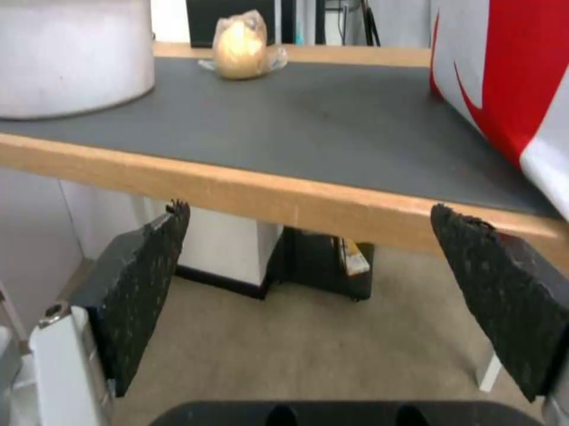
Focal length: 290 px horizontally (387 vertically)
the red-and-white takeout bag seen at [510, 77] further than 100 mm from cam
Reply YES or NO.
YES
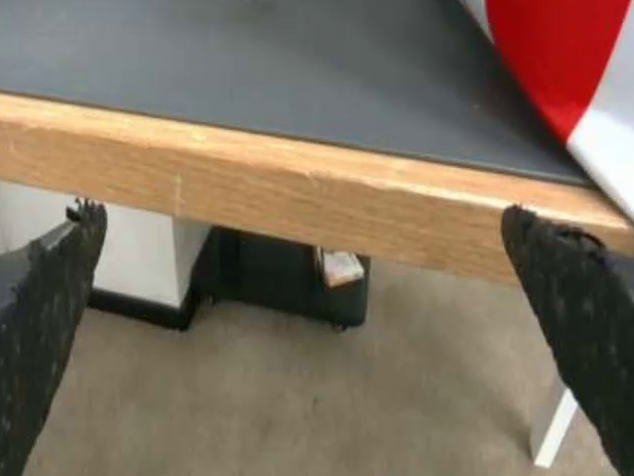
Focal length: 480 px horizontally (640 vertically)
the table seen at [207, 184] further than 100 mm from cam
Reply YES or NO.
YES
